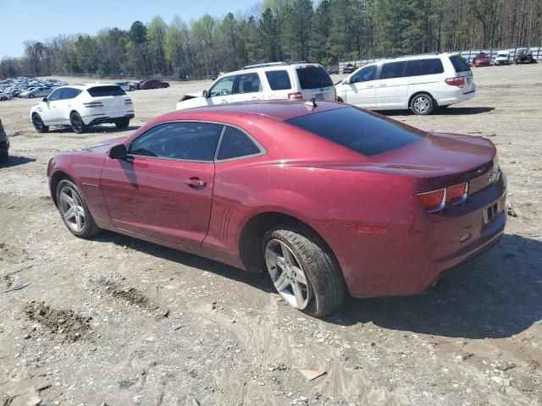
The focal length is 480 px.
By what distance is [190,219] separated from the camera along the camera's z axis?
402 centimetres

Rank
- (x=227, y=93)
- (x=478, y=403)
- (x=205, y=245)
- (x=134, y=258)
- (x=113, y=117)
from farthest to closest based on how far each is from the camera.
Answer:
(x=113, y=117), (x=227, y=93), (x=134, y=258), (x=205, y=245), (x=478, y=403)

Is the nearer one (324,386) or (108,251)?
(324,386)

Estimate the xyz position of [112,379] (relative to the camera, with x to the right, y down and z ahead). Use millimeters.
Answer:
(-1003, 1115, 3010)

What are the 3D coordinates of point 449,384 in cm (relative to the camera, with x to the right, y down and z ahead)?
(101, 103, 270)

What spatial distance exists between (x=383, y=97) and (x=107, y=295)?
12.4 m

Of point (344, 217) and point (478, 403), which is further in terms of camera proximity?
point (344, 217)

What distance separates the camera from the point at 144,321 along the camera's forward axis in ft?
12.1

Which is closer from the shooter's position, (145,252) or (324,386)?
(324,386)

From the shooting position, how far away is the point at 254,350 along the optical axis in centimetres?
320

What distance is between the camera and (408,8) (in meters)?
79.5

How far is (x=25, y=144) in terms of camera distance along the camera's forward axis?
14805 millimetres

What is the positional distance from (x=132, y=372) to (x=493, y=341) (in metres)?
2.33

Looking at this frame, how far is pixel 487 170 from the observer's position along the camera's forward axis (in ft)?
10.8

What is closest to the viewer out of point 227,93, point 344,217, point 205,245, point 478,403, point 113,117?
point 478,403

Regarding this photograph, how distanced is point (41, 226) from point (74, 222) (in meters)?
0.95

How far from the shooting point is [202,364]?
3.09 metres

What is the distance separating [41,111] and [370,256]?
17.4 metres

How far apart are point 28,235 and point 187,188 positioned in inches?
121

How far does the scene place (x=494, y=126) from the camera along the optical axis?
11.2 meters

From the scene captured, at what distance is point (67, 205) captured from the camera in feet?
18.5

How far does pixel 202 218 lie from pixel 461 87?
38.4ft

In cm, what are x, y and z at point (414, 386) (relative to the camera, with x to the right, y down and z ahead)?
(82, 104, 271)
